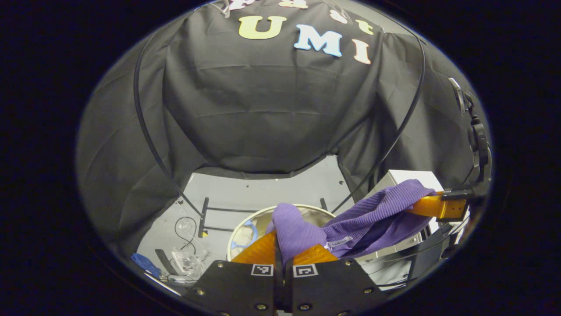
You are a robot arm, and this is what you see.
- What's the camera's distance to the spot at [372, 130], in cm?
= 107
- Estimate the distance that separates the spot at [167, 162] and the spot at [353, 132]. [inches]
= 62
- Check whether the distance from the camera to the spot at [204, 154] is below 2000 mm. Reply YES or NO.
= YES
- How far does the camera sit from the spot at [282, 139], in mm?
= 1043
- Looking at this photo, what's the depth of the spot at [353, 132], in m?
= 1.18
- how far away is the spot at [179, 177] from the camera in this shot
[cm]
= 90
